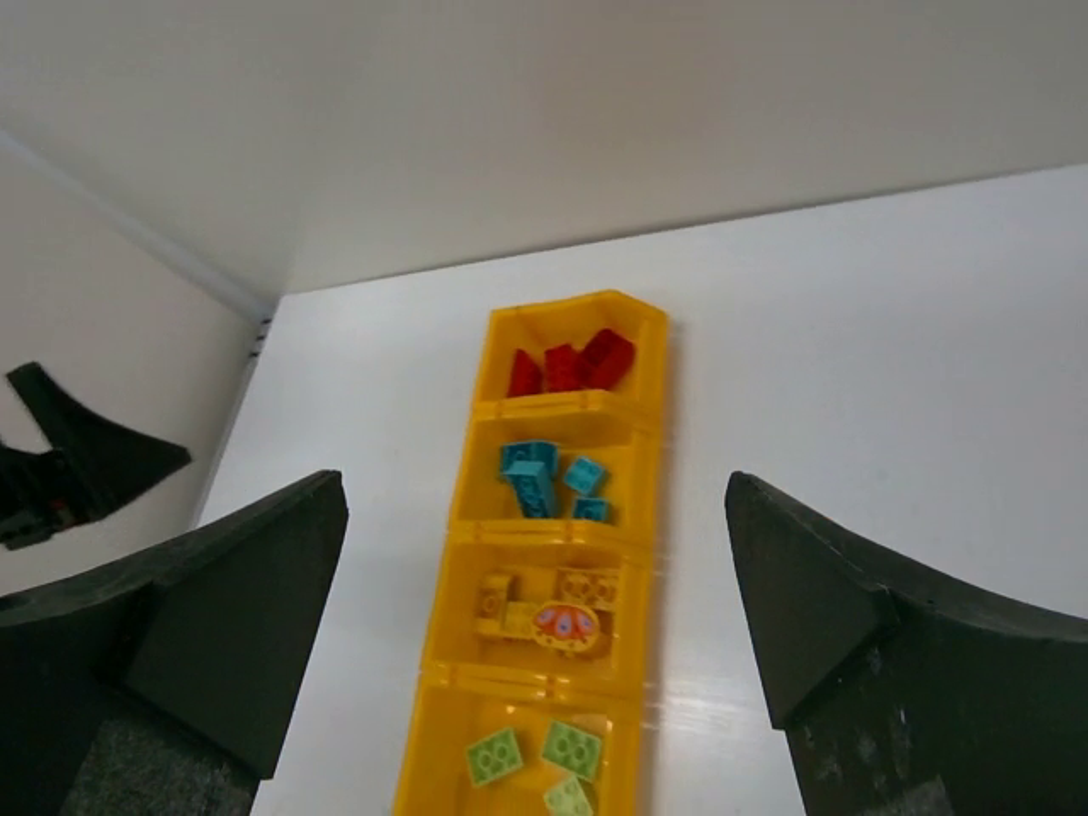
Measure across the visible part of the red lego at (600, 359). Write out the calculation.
Real size ≈ 4.6 cm
Edge pixels: (584, 348), (622, 374)
Apparent size = sqrt((622 - 584)^2 + (374 - 348)^2) = 46 px
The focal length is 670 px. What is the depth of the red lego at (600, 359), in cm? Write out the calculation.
Distance = focal length * real size / apparent size = 670 * 4.6 / 46 = 67.0 cm
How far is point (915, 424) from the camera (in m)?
0.553
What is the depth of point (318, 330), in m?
0.928
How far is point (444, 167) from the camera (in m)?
0.722
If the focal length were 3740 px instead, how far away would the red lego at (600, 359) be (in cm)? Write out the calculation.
Distance = focal length * real size / apparent size = 3740 * 4.6 / 46 = 374.0 cm
